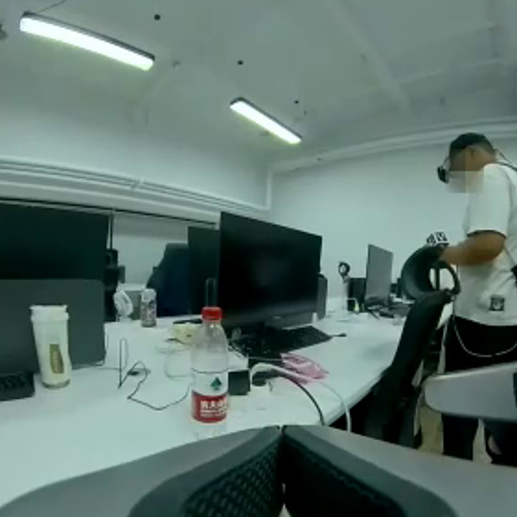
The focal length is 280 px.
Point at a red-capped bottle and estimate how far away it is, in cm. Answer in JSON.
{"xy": [210, 368], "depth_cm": 43.3}
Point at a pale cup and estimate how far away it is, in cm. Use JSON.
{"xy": [50, 346], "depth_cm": 52.7}
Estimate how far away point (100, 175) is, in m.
2.598
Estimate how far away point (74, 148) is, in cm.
243.4
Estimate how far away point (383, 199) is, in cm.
351.7
